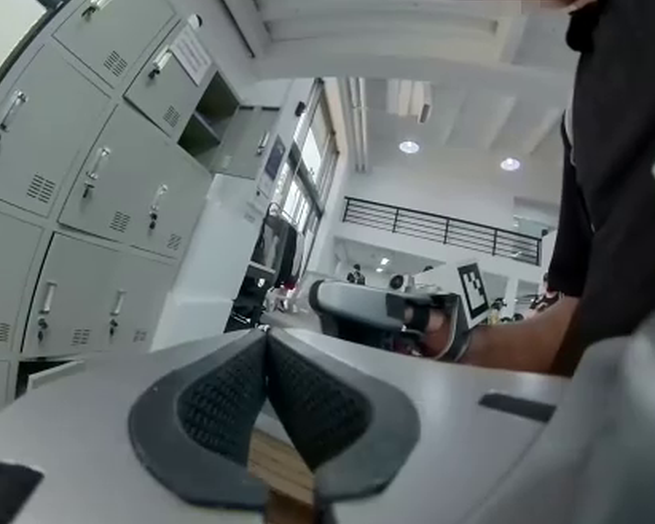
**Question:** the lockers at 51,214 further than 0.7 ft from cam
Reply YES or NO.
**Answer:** YES

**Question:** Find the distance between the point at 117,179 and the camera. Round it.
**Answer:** 2 ft

